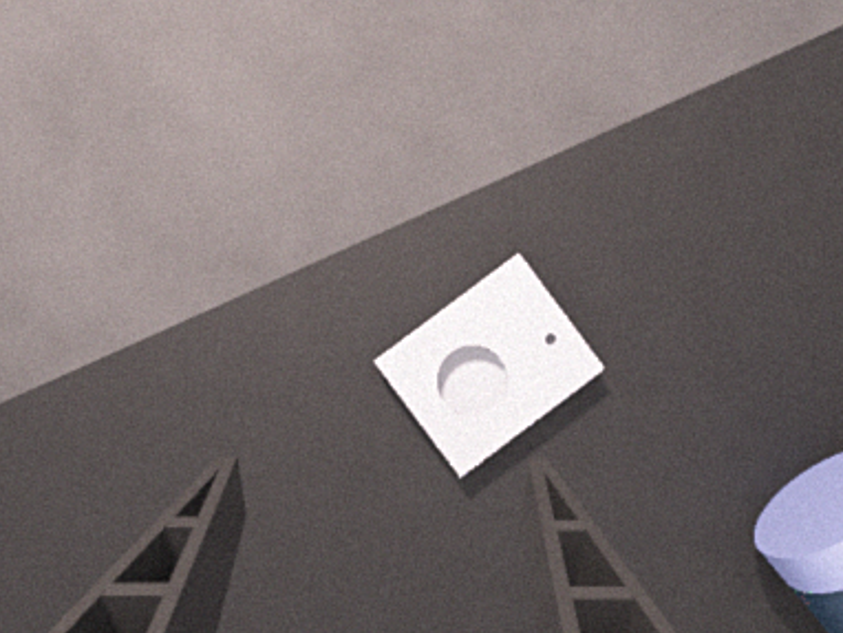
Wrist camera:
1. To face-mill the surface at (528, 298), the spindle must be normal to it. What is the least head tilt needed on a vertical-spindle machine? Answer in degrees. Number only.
0
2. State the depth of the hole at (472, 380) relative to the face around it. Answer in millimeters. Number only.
8
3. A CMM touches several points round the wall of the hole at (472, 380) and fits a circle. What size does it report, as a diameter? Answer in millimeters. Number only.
26
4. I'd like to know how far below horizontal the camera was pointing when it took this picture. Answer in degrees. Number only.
87
